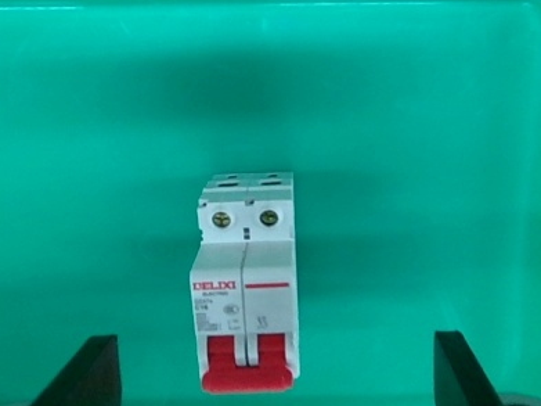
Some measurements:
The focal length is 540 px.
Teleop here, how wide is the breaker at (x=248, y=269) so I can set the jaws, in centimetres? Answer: 3.6 centimetres
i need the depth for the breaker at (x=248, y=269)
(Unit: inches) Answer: 7.3 inches
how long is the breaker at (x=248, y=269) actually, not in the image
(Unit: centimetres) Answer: 8.5 centimetres
